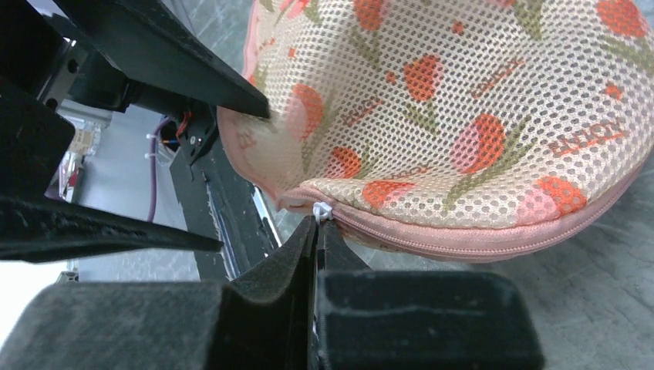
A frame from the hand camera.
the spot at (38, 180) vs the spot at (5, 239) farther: spot at (38, 180)
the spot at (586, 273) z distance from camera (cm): 14.9
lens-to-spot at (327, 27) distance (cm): 15.2
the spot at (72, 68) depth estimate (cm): 14.8
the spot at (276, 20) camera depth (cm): 17.9
